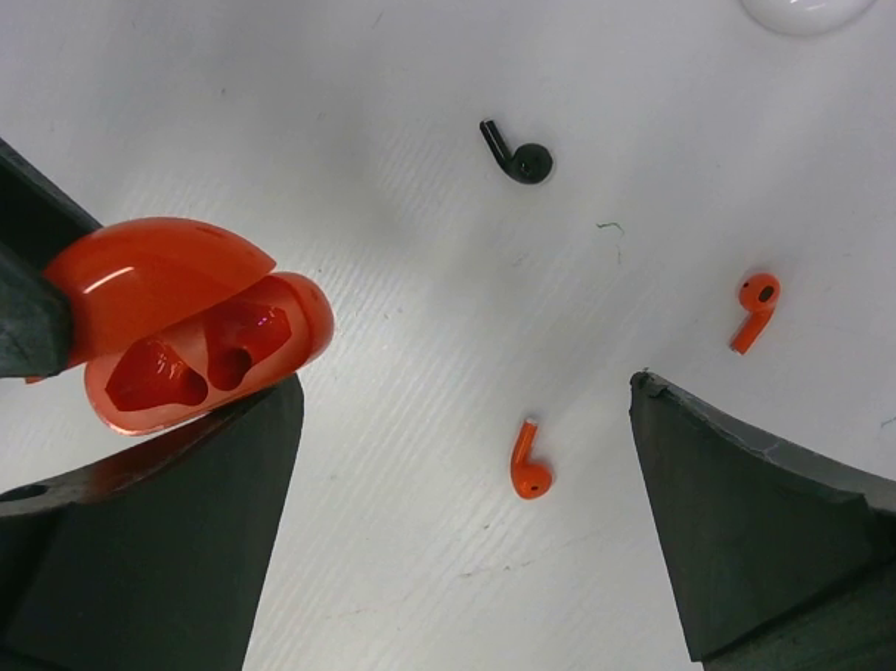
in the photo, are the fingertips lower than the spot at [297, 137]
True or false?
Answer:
true
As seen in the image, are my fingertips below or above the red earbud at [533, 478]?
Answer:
above
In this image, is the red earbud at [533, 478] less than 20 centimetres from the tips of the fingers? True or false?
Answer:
true
